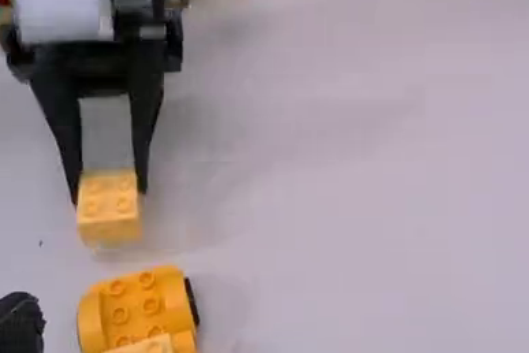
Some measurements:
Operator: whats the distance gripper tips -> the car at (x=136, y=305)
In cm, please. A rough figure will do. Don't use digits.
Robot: Twenty-two centimetres.
